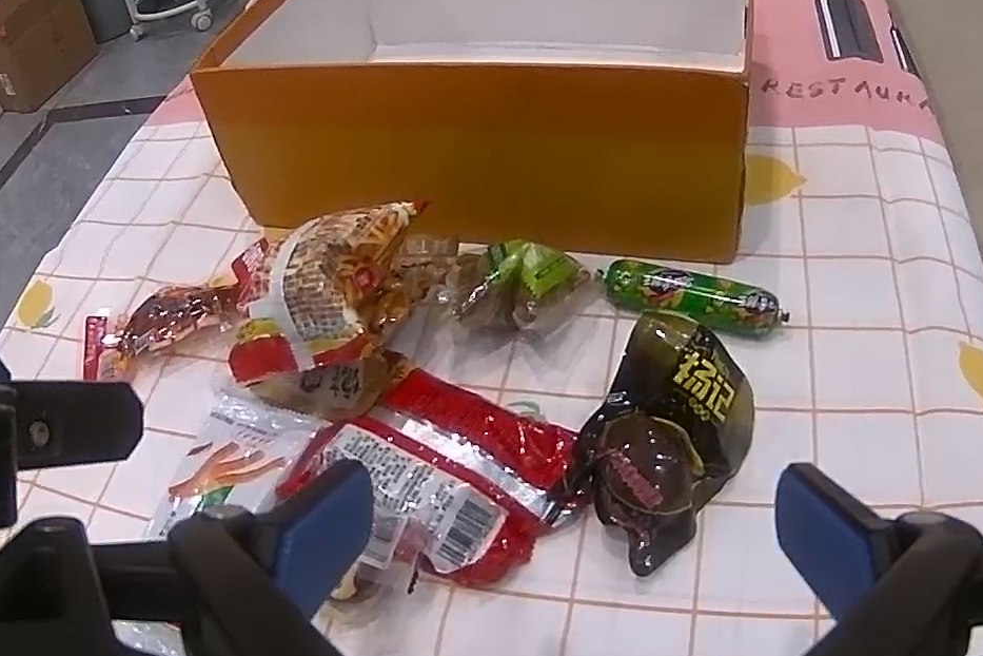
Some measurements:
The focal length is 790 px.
### Measure the dark packet at (668, 439) to the orange box at (533, 72), straight line. (in m) Reply in plain English.
It's about 0.168 metres.

### Verify: width of the dark packet > 0.02 metres?
Yes.

### Which sits further from the lens, the dark packet or the green sausage? Reply in plain English.
I'd go with the green sausage.

